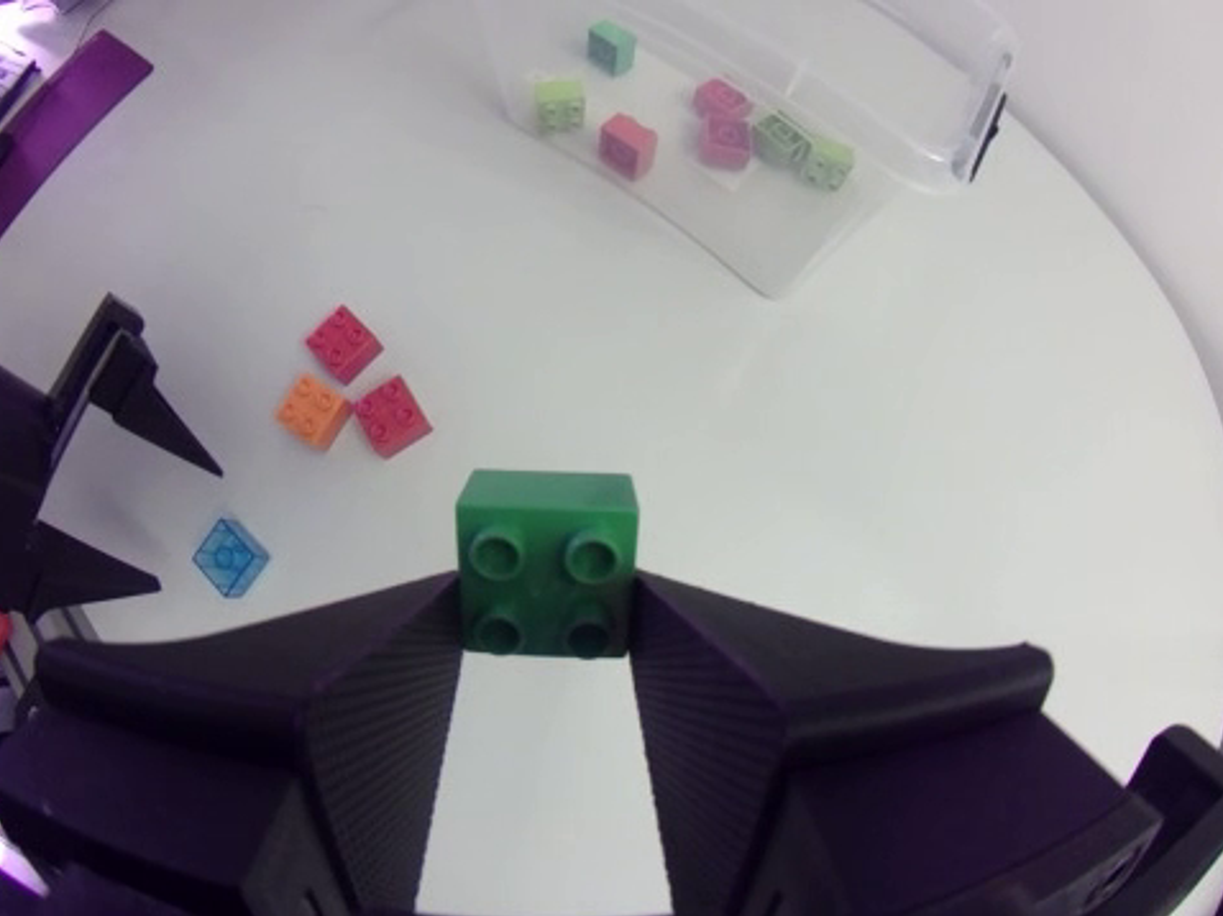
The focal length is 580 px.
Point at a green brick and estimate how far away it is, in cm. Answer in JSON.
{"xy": [548, 556], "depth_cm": 9.4}
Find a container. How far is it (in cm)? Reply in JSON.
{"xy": [981, 116], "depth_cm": 18.3}
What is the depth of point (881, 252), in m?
0.34
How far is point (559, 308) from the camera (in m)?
0.33
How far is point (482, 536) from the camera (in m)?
0.09
